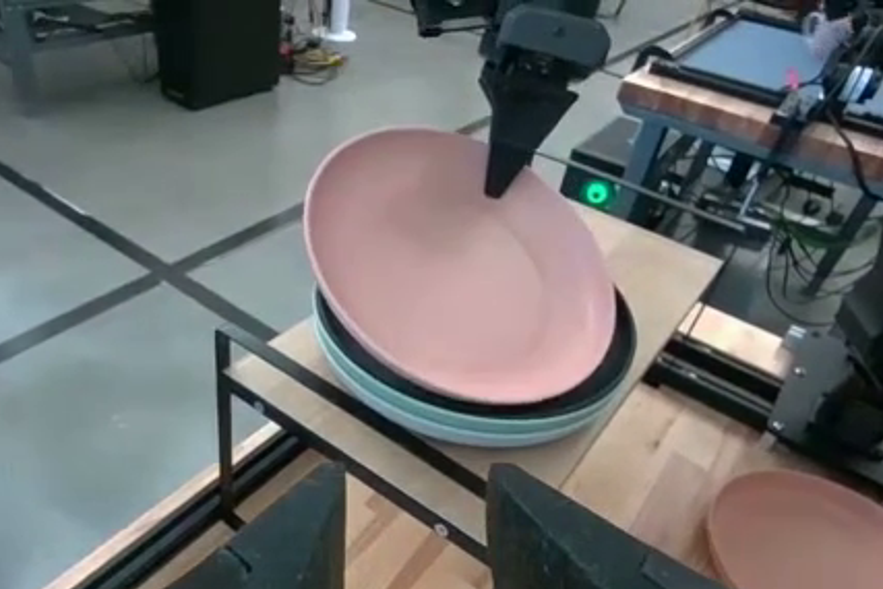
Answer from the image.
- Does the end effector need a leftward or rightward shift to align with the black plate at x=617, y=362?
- right
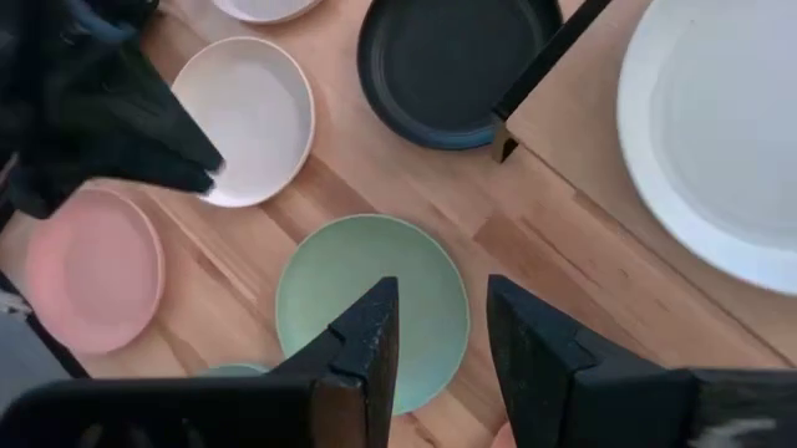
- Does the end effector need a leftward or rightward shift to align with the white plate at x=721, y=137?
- right
